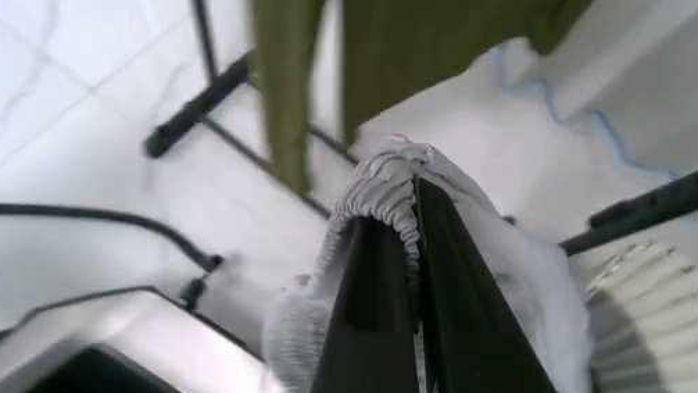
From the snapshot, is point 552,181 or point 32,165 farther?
point 552,181

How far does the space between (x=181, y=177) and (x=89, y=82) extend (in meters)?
0.297

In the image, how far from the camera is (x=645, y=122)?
1.091 m

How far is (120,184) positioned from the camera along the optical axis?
93.2 cm

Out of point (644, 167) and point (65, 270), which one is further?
point (644, 167)

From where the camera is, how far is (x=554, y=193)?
1.111m

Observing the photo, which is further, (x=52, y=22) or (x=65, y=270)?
(x=52, y=22)

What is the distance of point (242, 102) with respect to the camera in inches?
41.01

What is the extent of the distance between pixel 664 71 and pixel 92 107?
125.2cm

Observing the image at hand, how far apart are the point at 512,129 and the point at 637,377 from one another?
2.133 ft

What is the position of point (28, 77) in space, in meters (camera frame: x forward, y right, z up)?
(0.972, -0.681, 0.254)

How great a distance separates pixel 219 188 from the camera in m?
0.965

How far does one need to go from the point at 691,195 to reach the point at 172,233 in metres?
0.856

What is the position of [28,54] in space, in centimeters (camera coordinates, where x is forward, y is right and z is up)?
(98.9, -69.3, 30.6)

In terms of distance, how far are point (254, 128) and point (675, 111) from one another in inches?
38.43

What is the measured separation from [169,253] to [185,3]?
2.019 feet

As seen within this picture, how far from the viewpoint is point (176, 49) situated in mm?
1058

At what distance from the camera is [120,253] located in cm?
88.7

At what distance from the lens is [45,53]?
99.7 centimetres

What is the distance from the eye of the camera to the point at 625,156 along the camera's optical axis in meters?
1.171

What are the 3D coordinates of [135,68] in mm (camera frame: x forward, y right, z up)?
(1023, -479, 287)
